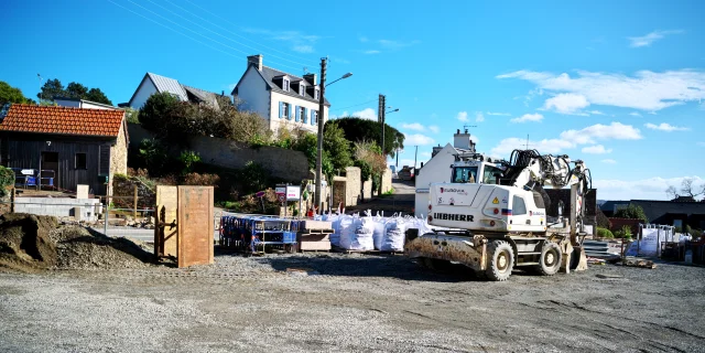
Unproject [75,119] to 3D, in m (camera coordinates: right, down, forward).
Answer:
(-14.59, -2.99, 28.33)

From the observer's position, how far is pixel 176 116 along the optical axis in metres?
35.1

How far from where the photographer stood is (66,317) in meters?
8.20

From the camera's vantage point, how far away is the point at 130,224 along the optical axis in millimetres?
21812

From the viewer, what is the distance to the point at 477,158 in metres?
15.3

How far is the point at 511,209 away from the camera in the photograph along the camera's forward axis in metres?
14.1

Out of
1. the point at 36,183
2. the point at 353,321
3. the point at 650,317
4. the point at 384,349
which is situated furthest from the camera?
the point at 36,183

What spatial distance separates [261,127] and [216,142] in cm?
356

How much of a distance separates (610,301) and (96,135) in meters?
25.1

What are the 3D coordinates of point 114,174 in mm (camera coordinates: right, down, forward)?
(-12854, -89, 28984)

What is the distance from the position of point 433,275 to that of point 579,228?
604cm

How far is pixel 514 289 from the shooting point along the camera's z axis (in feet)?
43.1

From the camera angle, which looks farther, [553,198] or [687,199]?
[687,199]

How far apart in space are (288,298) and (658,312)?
752 centimetres

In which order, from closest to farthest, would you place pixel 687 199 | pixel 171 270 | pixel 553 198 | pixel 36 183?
pixel 171 270 < pixel 553 198 < pixel 36 183 < pixel 687 199

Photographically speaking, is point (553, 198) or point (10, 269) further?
point (553, 198)

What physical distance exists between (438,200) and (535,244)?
10.4 feet

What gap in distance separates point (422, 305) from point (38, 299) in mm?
6951

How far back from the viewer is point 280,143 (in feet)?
116

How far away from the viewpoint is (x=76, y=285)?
10930mm

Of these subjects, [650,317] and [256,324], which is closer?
[256,324]

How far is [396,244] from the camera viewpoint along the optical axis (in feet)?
61.3

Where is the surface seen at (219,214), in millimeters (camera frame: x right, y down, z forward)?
(-6503, 1862, 26344)
